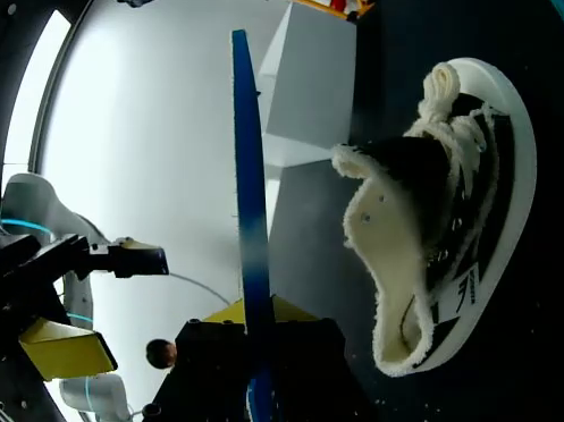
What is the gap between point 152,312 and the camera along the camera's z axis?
1.436 m

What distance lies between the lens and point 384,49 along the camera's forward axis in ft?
0.945

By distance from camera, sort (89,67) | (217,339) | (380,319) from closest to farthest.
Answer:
(217,339) → (380,319) → (89,67)

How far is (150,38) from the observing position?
125.2 centimetres

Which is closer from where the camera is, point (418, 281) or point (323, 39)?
point (418, 281)

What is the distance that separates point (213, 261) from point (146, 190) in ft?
2.255

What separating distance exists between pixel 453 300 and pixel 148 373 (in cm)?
218.0

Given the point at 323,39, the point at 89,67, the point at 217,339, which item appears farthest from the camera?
the point at 89,67

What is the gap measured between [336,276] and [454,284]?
255 mm

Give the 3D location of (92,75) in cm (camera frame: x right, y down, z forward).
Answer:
(-141.8, -105.6, 117.8)

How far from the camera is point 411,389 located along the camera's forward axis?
0.159m

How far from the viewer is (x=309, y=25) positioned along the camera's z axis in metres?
0.340

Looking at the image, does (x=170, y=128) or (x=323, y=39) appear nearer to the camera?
(x=323, y=39)

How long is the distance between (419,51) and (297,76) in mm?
199

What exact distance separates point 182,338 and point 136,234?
1690 millimetres

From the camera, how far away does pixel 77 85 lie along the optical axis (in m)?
1.155

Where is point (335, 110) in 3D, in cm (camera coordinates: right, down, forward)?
(9.2, -16.8, 37.1)

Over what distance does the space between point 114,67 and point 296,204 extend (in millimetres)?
1770

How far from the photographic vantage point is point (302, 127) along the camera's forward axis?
359 mm

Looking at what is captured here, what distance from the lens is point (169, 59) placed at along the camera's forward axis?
1326 mm

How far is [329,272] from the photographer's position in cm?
37.8

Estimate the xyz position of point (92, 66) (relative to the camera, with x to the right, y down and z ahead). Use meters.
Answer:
(-1.437, -1.144, 1.161)
